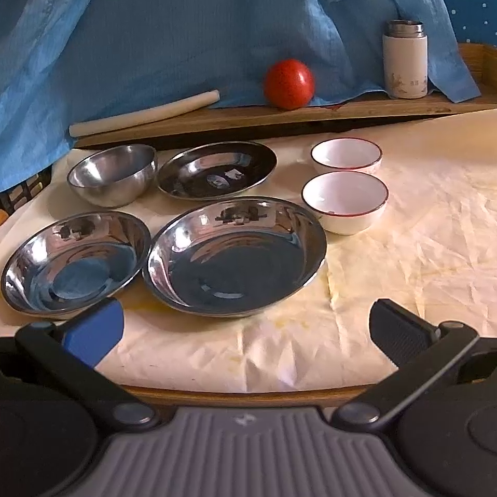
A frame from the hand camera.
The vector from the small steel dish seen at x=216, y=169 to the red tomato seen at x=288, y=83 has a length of 15.3 cm.
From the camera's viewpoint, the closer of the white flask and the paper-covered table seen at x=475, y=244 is the paper-covered table.
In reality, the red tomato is 6.9 cm wide.
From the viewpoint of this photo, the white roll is 54.2 cm away.
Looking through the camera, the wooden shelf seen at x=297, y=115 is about 50.5 cm away.
